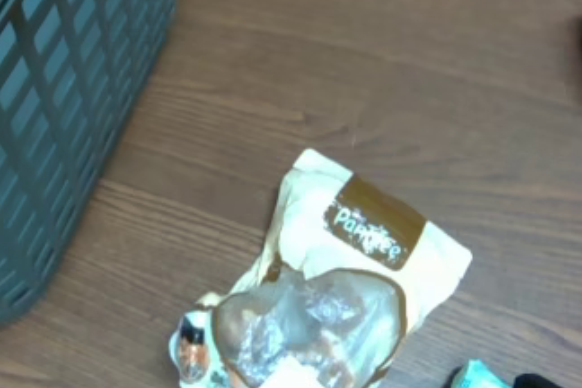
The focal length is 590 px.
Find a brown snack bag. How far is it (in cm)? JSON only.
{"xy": [284, 345], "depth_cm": 39.0}
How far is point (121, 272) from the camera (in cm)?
45.5
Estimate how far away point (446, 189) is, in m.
0.487
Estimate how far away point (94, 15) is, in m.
0.340
